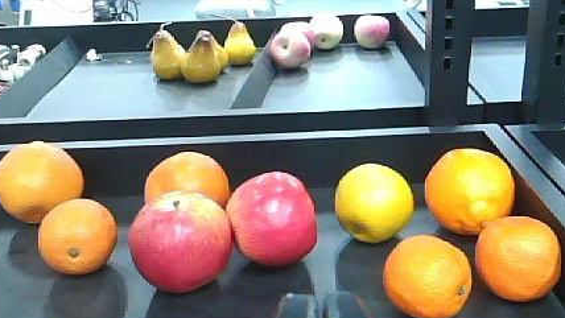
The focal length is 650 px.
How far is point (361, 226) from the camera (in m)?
0.677
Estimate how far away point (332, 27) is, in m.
1.441
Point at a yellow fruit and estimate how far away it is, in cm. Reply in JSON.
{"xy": [375, 201], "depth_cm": 66.6}
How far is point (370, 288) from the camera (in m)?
0.626
